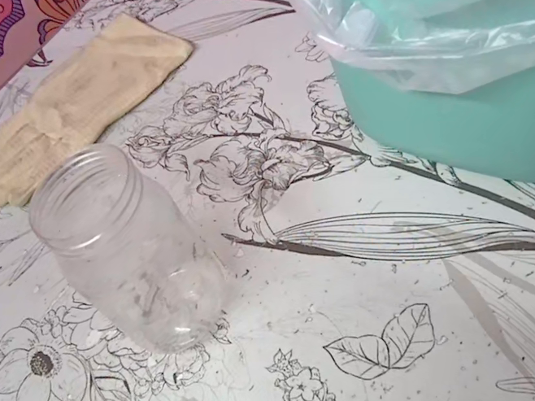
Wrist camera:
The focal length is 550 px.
Can you estimate how long the jar seen at x=141, y=264 is? A rough figure will do.

5 inches

What's the distance between the beige glove seen at x=130, y=58 and the jar seen at x=141, y=264? A rough figure will do.

13 inches

I'm about to grab the jar seen at x=141, y=264. How wide is it? A rough figure will do.

3 inches

For this photo, is the beige glove seen at x=130, y=58 or the jar seen at x=141, y=264 closer to the camera?

the jar

